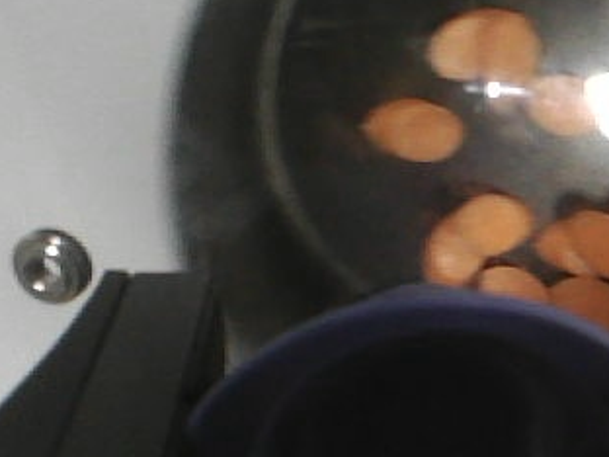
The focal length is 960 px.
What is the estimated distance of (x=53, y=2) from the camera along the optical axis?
259 millimetres

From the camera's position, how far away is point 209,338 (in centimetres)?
10.8

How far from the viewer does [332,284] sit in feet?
0.897

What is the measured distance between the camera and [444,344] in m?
0.094

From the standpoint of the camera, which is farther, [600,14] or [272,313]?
[272,313]

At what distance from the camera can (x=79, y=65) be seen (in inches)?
10.33

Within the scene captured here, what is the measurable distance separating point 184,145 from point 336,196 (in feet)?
0.142

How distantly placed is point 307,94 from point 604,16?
8.4 centimetres

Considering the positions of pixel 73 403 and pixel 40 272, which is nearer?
pixel 73 403

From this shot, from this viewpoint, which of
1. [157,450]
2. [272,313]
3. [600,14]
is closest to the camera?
[157,450]

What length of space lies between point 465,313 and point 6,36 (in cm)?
20.1

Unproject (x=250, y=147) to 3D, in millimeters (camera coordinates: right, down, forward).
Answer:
(-15, -22, 266)

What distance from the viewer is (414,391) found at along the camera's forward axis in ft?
0.316

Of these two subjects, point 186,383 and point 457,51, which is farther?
point 457,51

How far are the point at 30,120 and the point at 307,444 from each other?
0.622ft

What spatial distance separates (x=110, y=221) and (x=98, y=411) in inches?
7.23

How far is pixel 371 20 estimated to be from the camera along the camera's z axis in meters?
0.256

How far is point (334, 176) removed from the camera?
267 millimetres

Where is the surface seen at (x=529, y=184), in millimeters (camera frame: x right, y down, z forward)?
(62, -12, 262)

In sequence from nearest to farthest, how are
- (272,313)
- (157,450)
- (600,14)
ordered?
(157,450), (600,14), (272,313)

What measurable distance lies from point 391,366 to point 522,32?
0.585 ft

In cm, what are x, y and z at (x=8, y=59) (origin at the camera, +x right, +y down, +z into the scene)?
(-7.7, -4.5, 26.3)

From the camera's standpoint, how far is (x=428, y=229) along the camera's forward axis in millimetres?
267
